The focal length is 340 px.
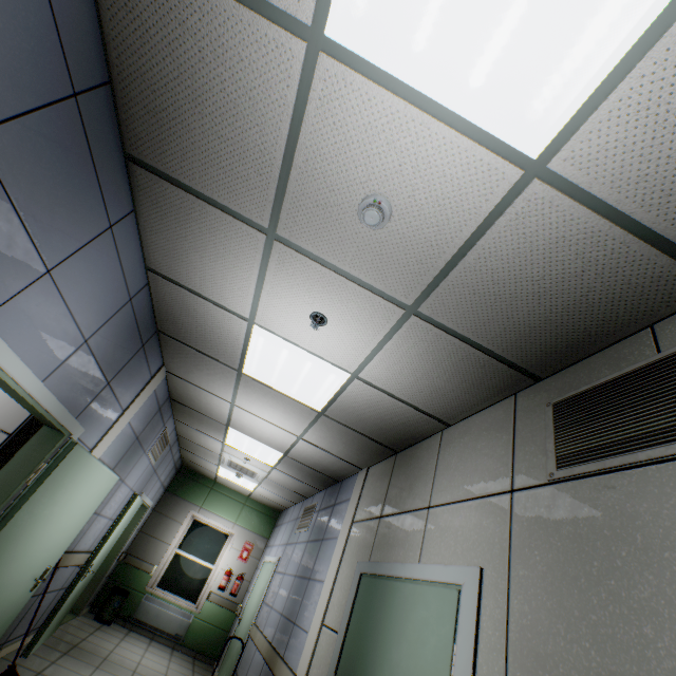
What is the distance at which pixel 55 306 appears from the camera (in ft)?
7.03

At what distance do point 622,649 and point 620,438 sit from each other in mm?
786

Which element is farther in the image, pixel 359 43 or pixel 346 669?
pixel 346 669

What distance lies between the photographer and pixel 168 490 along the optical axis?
880 cm

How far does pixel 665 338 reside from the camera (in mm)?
1600

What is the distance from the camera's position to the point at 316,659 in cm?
326

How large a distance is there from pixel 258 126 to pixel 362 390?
2.18m

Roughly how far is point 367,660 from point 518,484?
5.93 feet

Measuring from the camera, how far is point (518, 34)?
1106 mm

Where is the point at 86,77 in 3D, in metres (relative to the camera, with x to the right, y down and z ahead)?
(-1.20, -1.24, 1.61)

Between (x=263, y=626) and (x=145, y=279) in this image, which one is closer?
(x=145, y=279)

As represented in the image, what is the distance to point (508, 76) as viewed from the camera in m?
1.19

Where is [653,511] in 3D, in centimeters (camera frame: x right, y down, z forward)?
(122, 67, 131)

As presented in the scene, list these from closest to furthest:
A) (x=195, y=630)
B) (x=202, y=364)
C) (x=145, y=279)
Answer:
(x=145, y=279) → (x=202, y=364) → (x=195, y=630)

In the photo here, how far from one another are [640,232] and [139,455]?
20.7 feet

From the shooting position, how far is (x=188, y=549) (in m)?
8.47

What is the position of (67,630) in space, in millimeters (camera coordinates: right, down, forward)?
(-4587, 4945, 5723)

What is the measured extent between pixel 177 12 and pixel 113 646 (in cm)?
877

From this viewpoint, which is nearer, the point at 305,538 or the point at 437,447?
the point at 437,447

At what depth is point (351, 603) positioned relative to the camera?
10.2ft

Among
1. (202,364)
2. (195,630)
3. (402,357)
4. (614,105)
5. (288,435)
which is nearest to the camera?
(614,105)

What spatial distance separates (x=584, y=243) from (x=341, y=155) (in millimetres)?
1172

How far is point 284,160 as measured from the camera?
1721 mm
